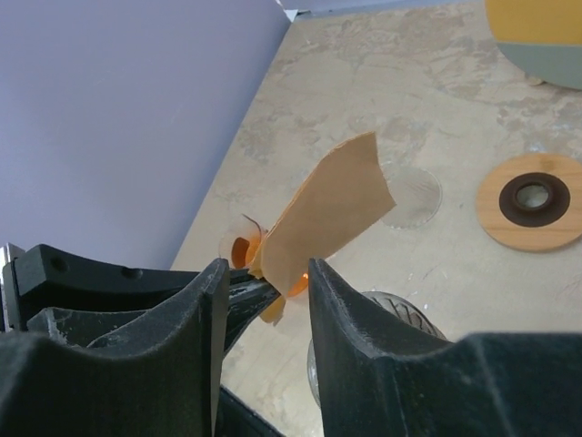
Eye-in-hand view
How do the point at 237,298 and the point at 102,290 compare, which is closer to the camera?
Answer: point at 102,290
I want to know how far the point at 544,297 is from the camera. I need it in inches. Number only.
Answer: 17
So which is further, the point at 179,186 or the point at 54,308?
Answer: point at 179,186
